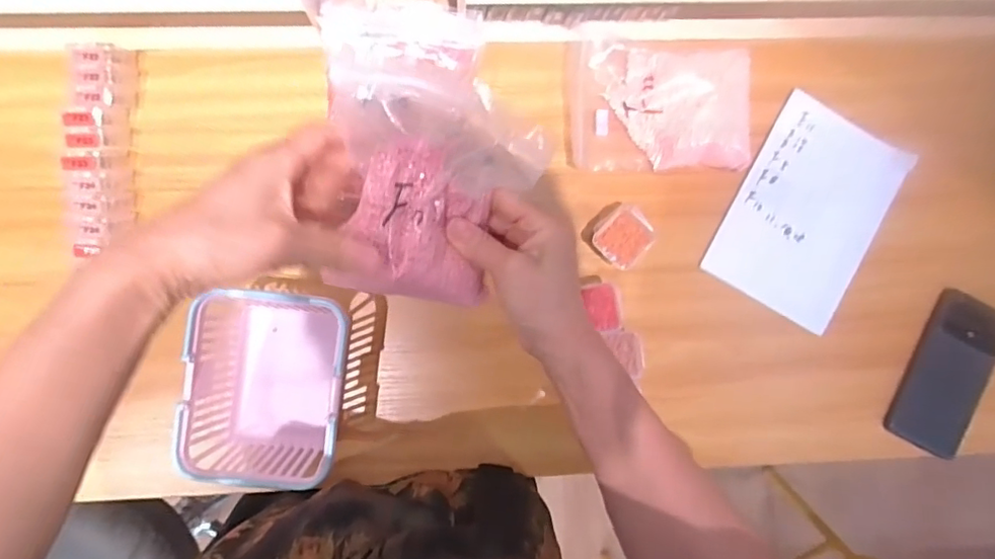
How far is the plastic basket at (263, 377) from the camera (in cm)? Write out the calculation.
Edges: (259, 290), (259, 489)
True span ≈ 17.7 cm
Span in the image = 489 - 290 = 199 px
Focal length ≈ 570 px
Depth = focal length × true span / span in the image = 570 × 17.7 / 199 = 50.7 cm
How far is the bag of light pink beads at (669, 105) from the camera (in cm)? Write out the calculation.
Edges: (566, 105), (749, 105)
True span ≈ 17.9 cm
Span in the image = 749 - 566 = 183 px
Depth = focal length × true span / span in the image = 570 × 17.9 / 183 = 55.8 cm
